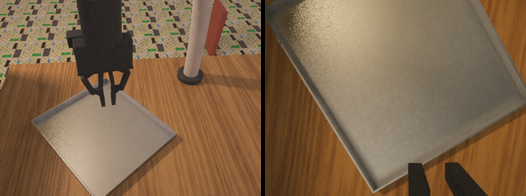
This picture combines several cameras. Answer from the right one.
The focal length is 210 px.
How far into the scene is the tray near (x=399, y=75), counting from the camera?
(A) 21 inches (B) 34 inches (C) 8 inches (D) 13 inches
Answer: (D) 13 inches
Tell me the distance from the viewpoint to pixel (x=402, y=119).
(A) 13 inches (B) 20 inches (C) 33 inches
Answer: (A) 13 inches
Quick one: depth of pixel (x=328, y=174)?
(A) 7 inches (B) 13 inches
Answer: (B) 13 inches
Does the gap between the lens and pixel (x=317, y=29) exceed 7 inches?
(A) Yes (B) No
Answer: (A) Yes
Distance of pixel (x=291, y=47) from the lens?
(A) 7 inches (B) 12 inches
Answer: (B) 12 inches
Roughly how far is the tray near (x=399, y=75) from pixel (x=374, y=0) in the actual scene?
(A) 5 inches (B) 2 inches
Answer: (A) 5 inches
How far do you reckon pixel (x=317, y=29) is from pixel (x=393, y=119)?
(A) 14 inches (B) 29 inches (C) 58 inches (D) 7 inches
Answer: (D) 7 inches
